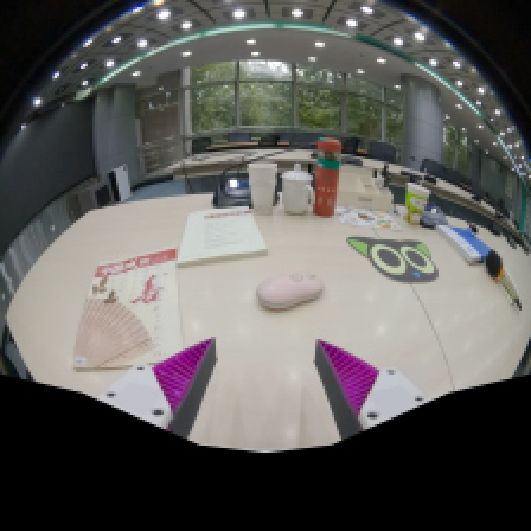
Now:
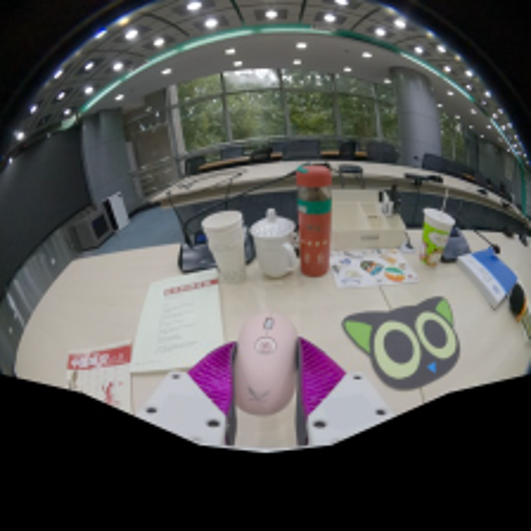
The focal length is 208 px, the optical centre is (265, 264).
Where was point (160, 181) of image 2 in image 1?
[163, 159]
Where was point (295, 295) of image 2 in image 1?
[311, 223]
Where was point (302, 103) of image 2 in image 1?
[310, 98]
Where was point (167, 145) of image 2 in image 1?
[175, 125]
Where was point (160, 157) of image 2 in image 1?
[165, 136]
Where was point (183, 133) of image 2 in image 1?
[191, 115]
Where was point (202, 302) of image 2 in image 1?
[240, 221]
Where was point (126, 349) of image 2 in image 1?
[171, 251]
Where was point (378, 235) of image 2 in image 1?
[371, 199]
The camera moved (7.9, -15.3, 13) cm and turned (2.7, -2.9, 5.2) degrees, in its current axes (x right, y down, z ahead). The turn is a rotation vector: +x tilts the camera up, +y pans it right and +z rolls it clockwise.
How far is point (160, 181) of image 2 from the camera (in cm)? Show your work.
Same point in image 1: (163, 159)
Lens distortion: too large to triangulate
Depth by eye: about 448.6 cm
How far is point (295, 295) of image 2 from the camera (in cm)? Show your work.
Same point in image 1: (311, 223)
Lens distortion: small
Without the rotation = (311, 223) rotated by (-2.7, 2.9, -5.2) degrees = (318, 228)
Parallax in y = 228 - 295 = -67 px
Pixels from centre = 228 - 264 = -36 px
Depth = (focal length * move down - pixels from centre * move ahead) / parallax = (208 * (-15.3) - (-36) * 13) / (-67) = (-3182.4 - (-468)) / (-67) = -2714.4 / (-67) = 40.5 cm
